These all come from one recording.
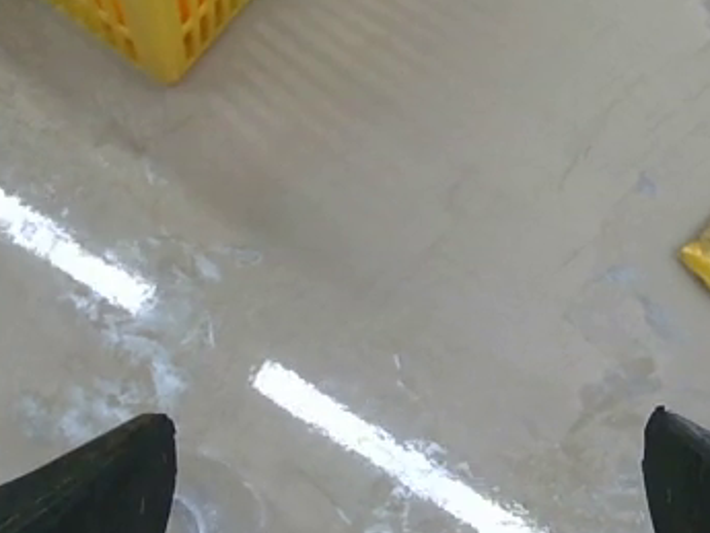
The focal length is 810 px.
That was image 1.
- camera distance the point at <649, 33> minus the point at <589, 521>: 96 millimeters.
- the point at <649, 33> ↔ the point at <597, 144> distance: 100 millimeters.
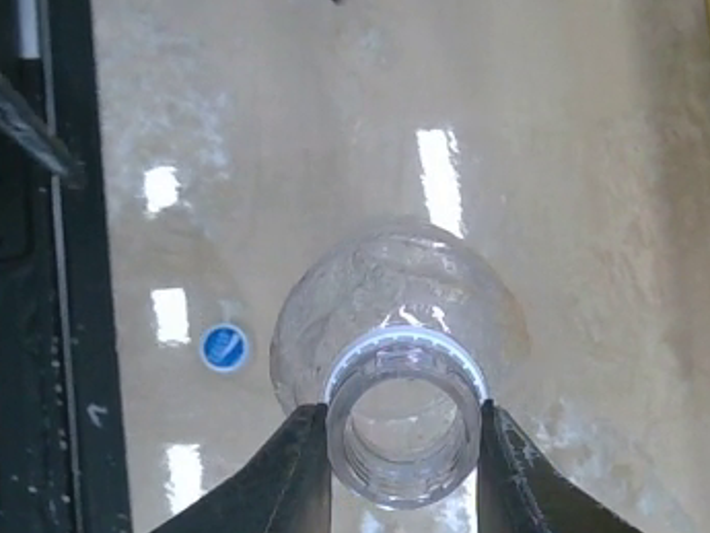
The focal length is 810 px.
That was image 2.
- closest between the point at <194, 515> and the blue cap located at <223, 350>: The point at <194, 515>.
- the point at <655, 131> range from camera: 533 millimeters.
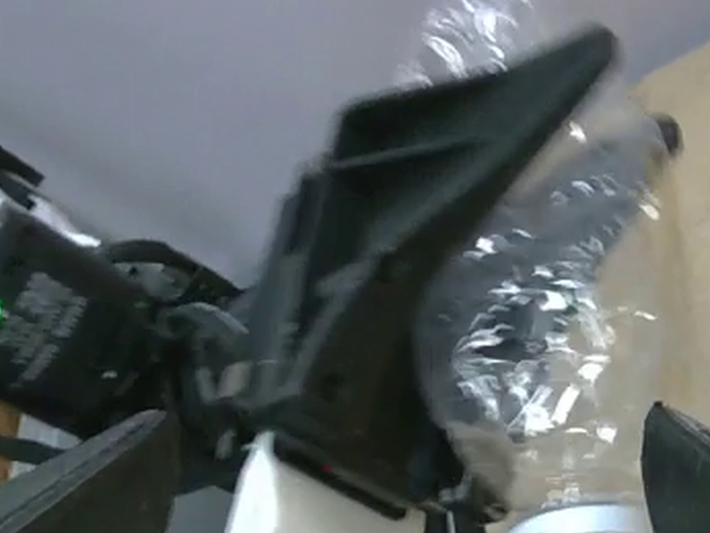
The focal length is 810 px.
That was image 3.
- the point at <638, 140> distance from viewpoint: 203 millimeters.
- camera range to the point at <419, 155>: 221 millimeters.
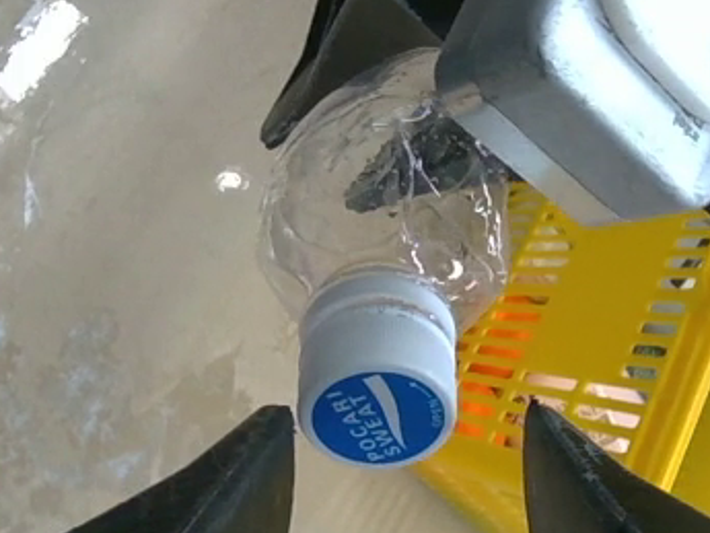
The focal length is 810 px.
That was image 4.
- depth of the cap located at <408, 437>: 153 millimeters.
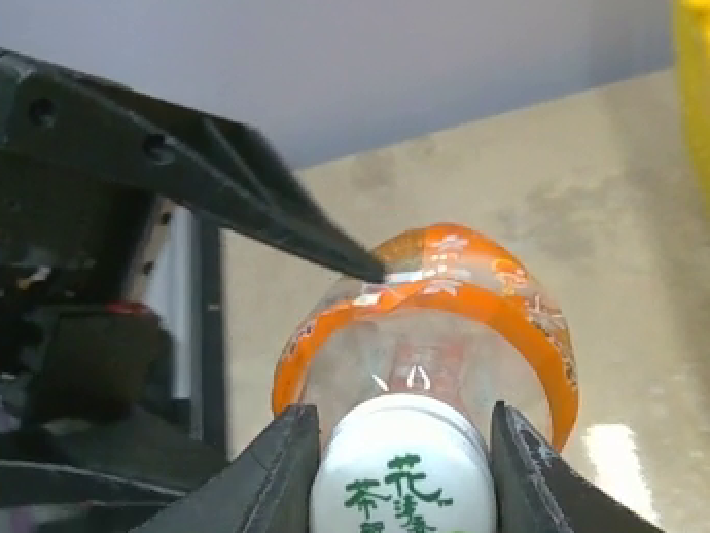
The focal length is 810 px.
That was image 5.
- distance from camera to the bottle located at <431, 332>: 170 millimeters.
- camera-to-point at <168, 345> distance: 715 millimeters.
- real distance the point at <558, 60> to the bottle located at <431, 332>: 657 millimeters.
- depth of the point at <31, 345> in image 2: 502 millimeters.
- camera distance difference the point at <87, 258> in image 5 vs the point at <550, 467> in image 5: 166 millimeters.
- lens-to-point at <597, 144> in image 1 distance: 557 millimeters.
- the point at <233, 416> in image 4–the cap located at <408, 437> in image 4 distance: 365 millimeters.
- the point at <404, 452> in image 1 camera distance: 489 millimeters.
